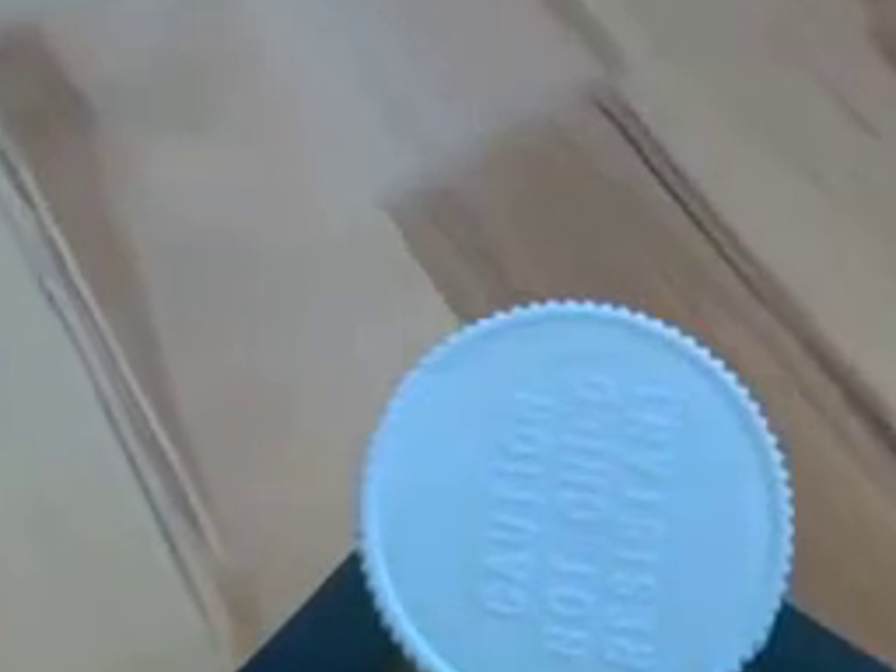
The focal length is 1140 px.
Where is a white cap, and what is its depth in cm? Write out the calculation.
Pixel: (579, 488)
Opposite edges: (362, 519), (789, 519)
Apparent span = 789 − 362 = 427 px
Physical span ≈ 2.5 cm
Distance = focal length × physical span ÷ apparent span = 1140 × 2.5 ÷ 427 = 6.7 cm
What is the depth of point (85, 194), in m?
0.175
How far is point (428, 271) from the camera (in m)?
0.166
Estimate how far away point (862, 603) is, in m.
0.147
